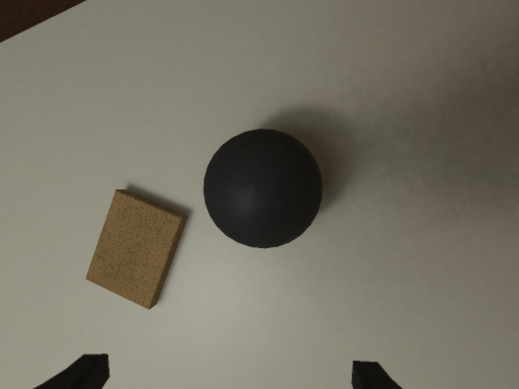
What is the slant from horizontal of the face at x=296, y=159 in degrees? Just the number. 50
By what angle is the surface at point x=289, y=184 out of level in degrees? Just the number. 34
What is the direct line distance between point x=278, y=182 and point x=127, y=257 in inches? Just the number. 5.2
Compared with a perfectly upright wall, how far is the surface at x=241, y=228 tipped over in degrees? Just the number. 51
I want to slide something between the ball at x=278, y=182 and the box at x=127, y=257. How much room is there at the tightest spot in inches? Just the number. 1.2
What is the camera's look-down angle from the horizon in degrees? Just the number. 79
